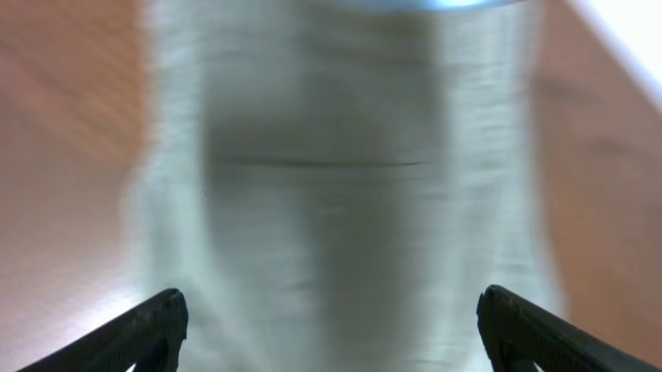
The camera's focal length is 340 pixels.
### How big is the depth gap between the spot at pixel (625, 122) and the spot at pixel (173, 56), in centimeters?
approximately 12 cm

### Give the depth of the spot at pixel (44, 326) relative to the camera. Give it in centimeters.
approximately 19 cm

### distance from camera to the spot at pixel (136, 68), in centimeters?
approximately 20 cm

